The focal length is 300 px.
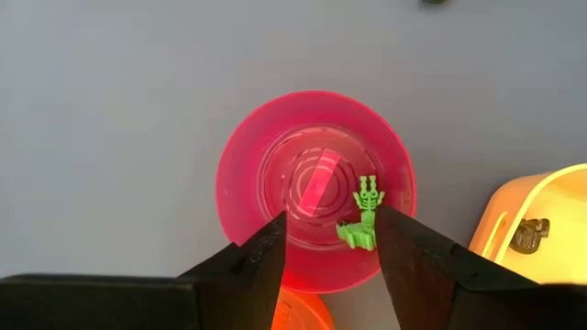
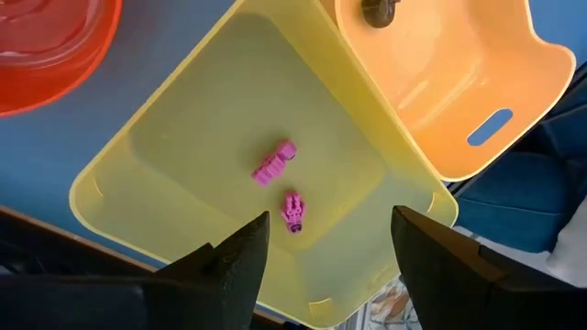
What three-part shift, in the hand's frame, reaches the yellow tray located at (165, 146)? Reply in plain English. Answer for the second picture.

It needs 3.5 in left, 0.3 in up and 3.0 in forward.

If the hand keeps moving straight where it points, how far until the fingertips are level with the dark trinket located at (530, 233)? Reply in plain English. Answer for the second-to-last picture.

2.3 in forward.

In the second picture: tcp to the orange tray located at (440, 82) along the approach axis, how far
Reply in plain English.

5.1 in in the pointing direction.

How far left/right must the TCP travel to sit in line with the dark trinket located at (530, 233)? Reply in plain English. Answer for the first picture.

5.2 in right, roughly.

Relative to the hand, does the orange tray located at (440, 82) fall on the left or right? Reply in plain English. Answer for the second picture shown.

Right.

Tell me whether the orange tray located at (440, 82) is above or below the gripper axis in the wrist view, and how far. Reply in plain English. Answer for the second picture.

Just 1.6 in up.

